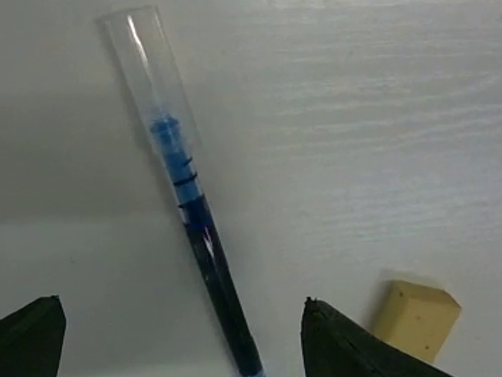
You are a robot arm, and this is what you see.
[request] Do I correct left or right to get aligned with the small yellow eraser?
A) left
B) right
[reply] B) right
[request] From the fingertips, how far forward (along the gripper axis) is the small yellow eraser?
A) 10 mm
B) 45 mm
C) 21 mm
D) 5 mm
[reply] C) 21 mm
